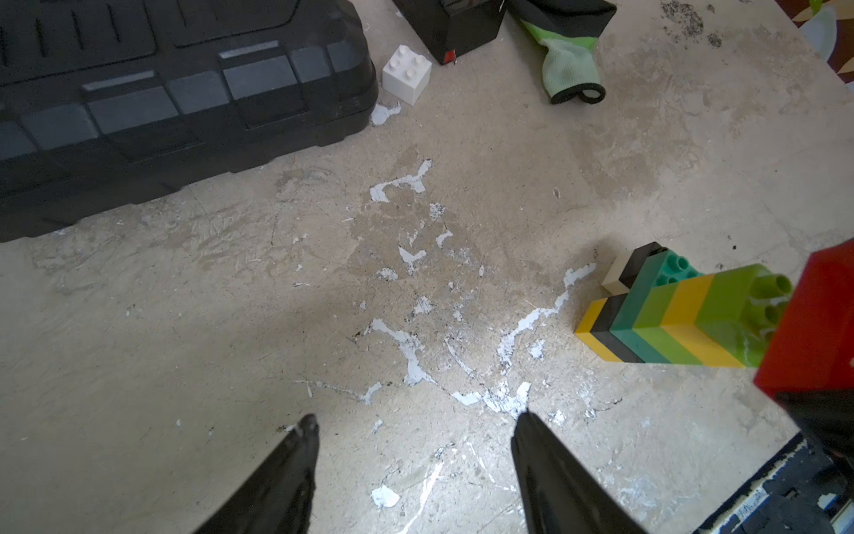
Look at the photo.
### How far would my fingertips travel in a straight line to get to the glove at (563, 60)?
The glove at (563, 60) is 12.5 in away.

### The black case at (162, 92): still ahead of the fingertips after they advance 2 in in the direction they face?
Yes.

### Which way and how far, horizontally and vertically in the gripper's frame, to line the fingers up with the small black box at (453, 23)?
Move the gripper 1.0 in right and 5.6 in up.

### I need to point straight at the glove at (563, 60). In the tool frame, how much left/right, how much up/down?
To center the glove at (563, 60) on the tool axis, the gripper moves 5.1 in right and 4.7 in up.

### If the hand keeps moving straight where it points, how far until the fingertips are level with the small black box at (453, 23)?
9.6 in forward.

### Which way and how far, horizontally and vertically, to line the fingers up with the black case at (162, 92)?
You'd go 5.5 in left and 3.6 in up.

